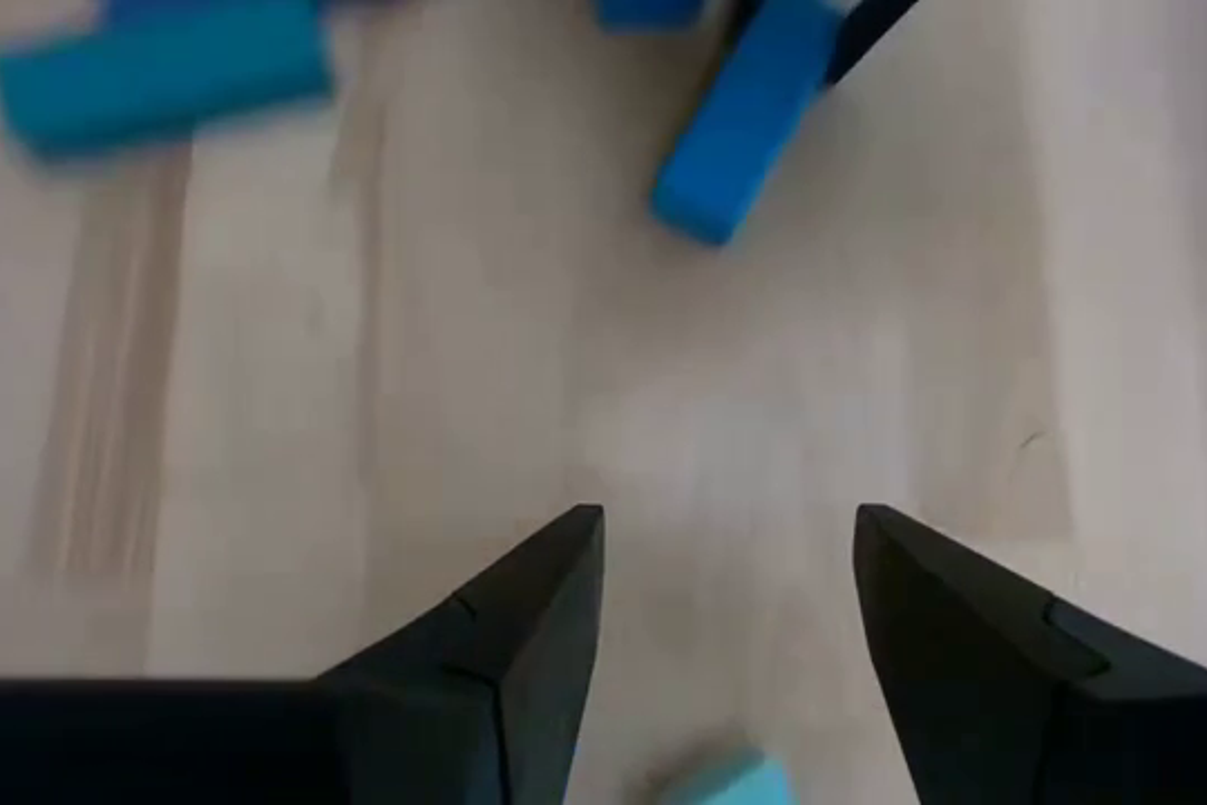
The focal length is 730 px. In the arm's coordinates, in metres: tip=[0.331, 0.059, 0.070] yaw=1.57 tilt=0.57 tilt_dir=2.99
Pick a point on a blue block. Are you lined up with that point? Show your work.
Blue block: pixel (770, 86)
Spot straight below the gripper: (676, 542)
Offset right in the picture ≈ 0.023 m
Offset up in the picture ≈ 0.120 m
Picture right, in the arm's axes = (cos(yaw), sin(yaw)) = (cos(1.57), sin(1.57)) = (0.001, 1.000)
Picture up, in the arm's axes = (-sin(yaw), cos(yaw)) = (-1.000, 0.001)
Move = offset right × picture right + offset up × picture up = 0.023 × (0.001, 1.000) + 0.120 × (-1.000, 0.001) = (-0.120, 0.023) m
New position = tip + move = (0.331, 0.059) + (-0.120, 0.023) = (0.211, 0.082) m
Distance to move = √((-0.120)² + 0.023²) = 0.122 m
Lined up (within 0.02 m)? 0.122 ≥ 0.02, so no
